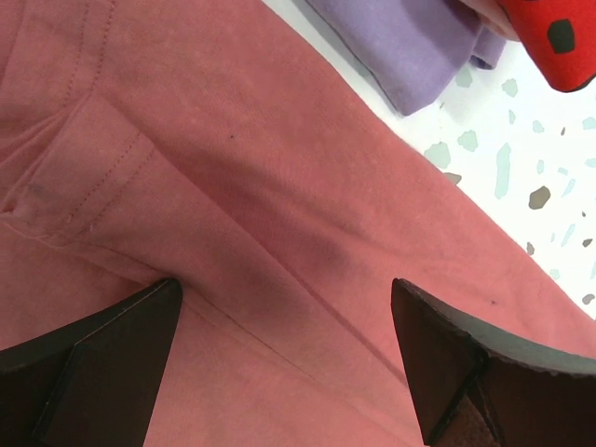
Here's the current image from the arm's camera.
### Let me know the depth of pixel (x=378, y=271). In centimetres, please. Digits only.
19.0

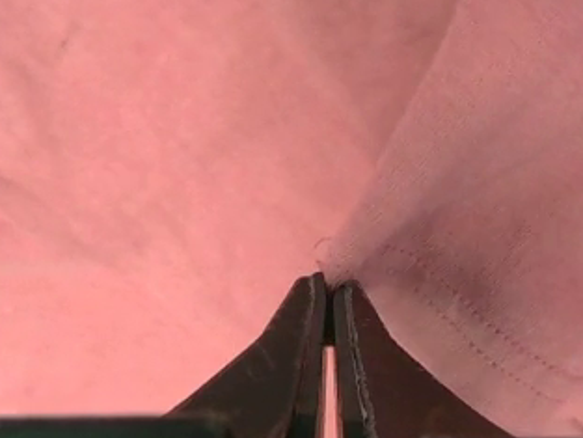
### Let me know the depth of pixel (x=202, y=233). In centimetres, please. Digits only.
21.1

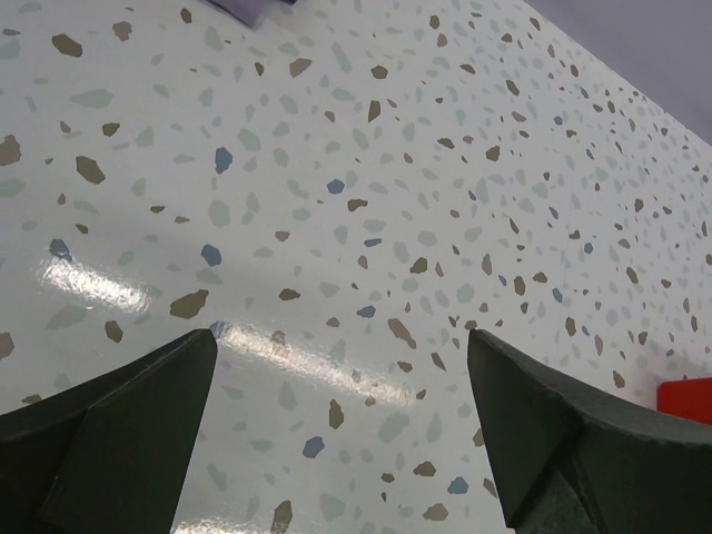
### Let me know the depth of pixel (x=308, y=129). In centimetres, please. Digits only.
35.4

